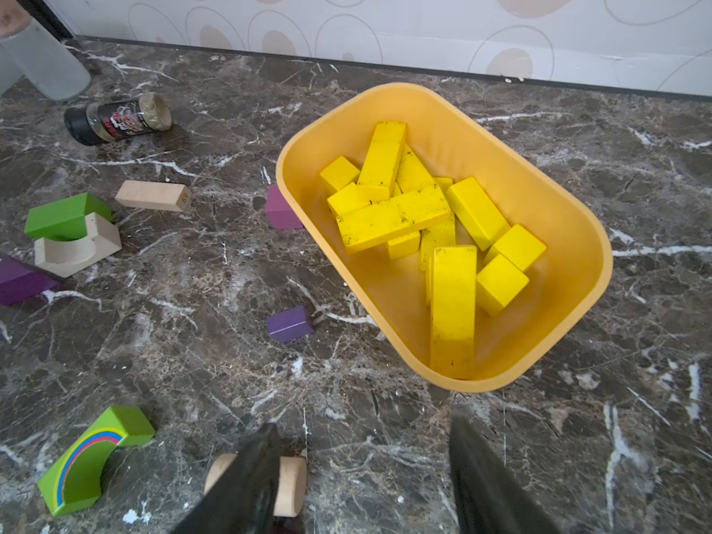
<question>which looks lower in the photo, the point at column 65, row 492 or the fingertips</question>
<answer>the point at column 65, row 492</answer>
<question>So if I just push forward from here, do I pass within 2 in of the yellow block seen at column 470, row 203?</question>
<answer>no</answer>
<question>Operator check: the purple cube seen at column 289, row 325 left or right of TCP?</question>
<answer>left</answer>
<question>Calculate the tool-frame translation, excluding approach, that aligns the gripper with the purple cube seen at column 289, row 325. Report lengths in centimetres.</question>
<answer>left 5.8 cm; down 5.5 cm</answer>
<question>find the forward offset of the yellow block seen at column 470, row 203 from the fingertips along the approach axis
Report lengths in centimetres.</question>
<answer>19.7 cm</answer>
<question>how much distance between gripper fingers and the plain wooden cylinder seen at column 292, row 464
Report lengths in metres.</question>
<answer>0.132 m</answer>
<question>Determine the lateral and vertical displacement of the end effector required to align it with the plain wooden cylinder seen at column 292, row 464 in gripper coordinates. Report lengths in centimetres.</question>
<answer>left 4.7 cm; down 10.9 cm</answer>
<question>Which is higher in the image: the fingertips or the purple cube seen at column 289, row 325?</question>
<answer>the purple cube seen at column 289, row 325</answer>
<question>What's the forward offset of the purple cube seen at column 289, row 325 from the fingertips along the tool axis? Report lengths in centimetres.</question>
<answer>12.4 cm</answer>
